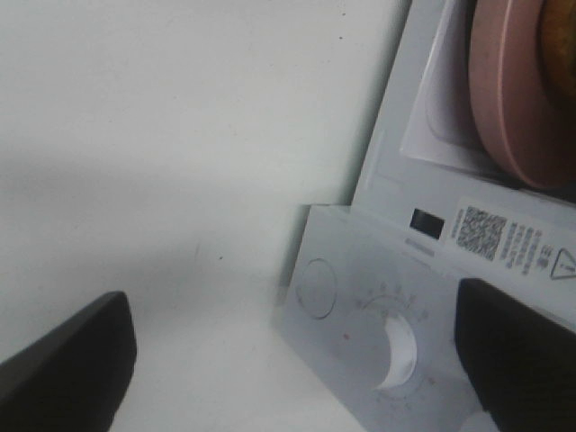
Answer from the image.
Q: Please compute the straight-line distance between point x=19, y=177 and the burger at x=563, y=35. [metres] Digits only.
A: 0.316
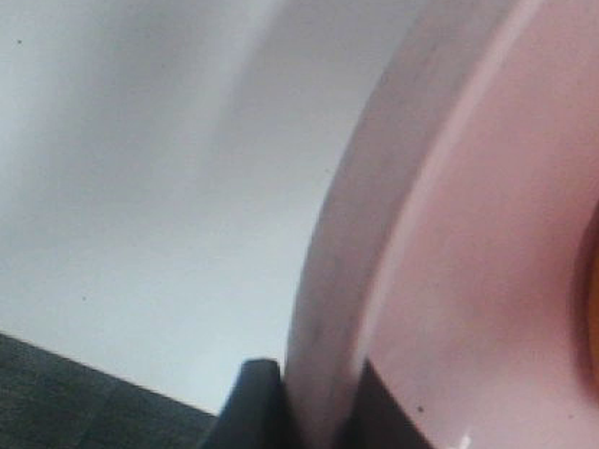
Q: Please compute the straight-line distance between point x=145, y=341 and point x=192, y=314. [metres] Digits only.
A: 0.017
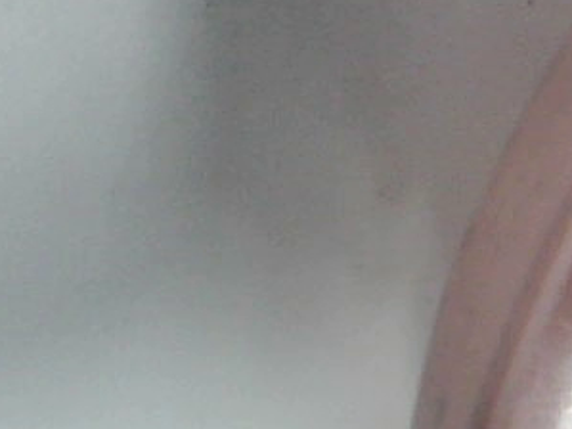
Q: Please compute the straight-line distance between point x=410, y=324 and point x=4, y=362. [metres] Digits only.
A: 0.066
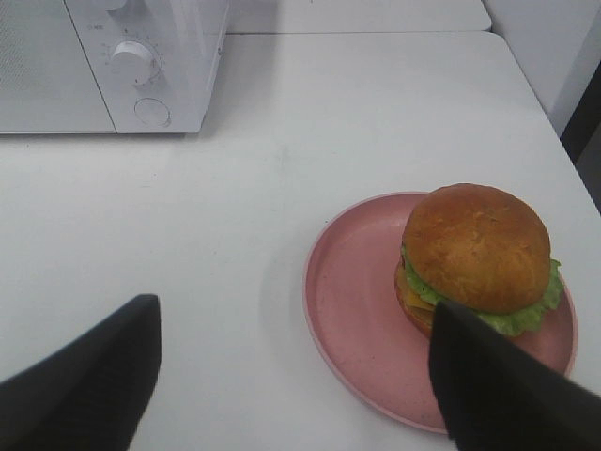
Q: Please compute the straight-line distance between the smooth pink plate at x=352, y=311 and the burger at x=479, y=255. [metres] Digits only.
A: 0.117
